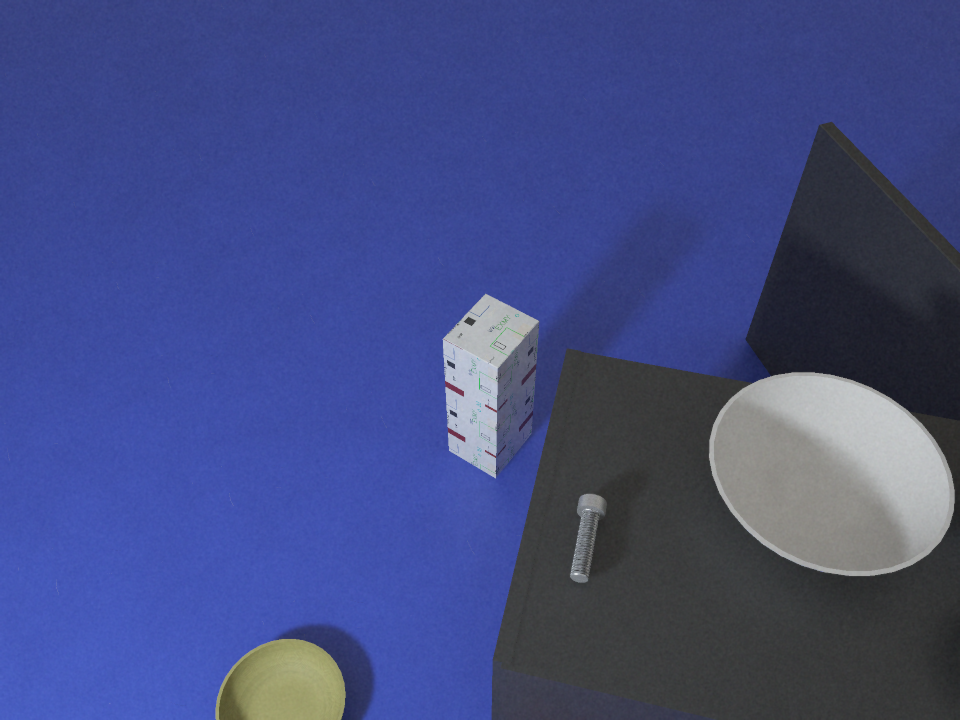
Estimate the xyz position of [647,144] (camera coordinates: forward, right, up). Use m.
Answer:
(1.365, 0.251, 0.322)

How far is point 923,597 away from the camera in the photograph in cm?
57.1

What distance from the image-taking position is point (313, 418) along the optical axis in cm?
105.3

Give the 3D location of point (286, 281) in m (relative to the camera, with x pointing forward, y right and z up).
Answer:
(1.191, -0.252, 0.102)

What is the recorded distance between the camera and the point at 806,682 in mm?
538

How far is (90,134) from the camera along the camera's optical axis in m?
1.39

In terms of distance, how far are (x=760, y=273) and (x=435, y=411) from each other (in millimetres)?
474

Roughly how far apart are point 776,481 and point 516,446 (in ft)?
1.39

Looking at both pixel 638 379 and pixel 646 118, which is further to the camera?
pixel 646 118

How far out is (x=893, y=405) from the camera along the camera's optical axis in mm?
617

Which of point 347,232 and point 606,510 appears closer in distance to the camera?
point 606,510

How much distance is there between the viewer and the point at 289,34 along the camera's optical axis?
155.5 centimetres

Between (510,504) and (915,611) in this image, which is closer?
(915,611)

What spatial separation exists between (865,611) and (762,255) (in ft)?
2.39

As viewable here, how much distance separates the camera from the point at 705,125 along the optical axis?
1.39m

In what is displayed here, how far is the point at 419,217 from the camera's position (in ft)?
4.16

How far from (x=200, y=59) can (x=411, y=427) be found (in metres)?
0.83

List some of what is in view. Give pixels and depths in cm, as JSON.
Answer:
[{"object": "bowl", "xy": [831, 474], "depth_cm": 62.3}, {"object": "box", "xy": [490, 383], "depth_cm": 87.5}]
